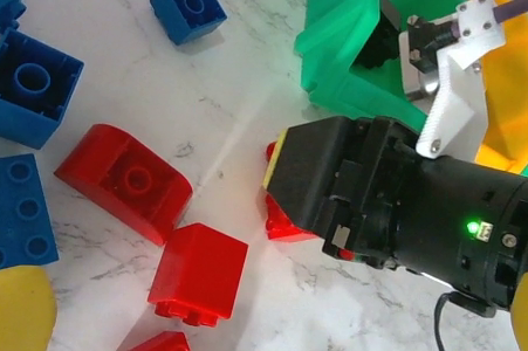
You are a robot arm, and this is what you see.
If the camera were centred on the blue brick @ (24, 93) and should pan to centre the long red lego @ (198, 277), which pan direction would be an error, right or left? left
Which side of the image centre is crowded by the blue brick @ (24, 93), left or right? left
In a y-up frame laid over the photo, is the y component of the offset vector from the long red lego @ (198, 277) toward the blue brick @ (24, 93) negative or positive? positive
